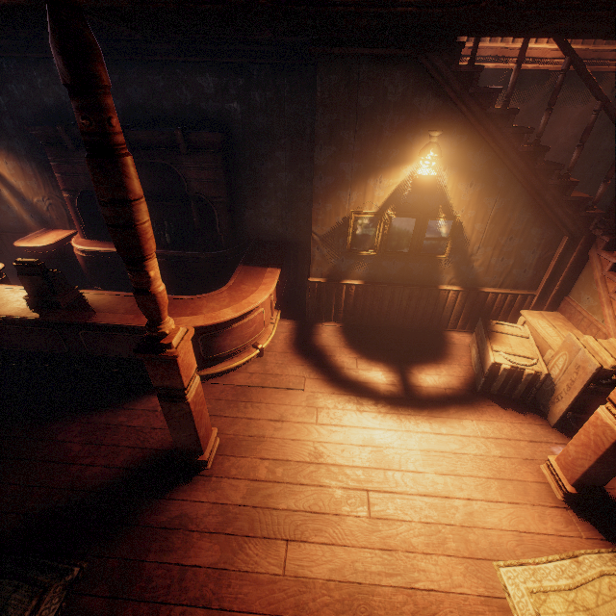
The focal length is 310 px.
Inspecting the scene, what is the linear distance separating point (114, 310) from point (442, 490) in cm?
442

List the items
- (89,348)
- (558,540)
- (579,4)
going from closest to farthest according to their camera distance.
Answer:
(579,4)
(558,540)
(89,348)

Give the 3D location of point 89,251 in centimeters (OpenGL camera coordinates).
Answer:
(-402, 104, -568)

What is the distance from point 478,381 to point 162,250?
18.4 feet

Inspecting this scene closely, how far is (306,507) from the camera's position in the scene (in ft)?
9.91

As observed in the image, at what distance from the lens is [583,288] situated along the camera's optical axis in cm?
458

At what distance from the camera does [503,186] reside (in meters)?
4.12

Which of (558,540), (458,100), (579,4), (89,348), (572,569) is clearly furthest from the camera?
(89,348)

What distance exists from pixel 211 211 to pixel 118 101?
214 cm

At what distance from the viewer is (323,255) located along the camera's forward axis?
16.0 ft

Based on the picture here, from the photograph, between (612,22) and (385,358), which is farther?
(385,358)

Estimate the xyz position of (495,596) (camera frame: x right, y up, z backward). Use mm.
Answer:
(1525, -2349, -2510)

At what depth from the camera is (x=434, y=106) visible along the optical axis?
3.69 meters

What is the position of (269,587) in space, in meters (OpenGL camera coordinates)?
(-0.32, -2.29, -2.52)

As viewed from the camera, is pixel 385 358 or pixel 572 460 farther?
pixel 385 358

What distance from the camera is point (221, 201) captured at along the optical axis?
17.7 ft

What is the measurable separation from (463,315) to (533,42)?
393 cm

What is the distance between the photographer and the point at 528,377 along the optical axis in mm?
3930

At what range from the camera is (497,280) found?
488cm

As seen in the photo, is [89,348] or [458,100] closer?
[458,100]

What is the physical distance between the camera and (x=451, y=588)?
254cm

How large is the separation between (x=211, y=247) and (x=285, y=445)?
12.6ft

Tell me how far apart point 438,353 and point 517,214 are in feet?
7.54
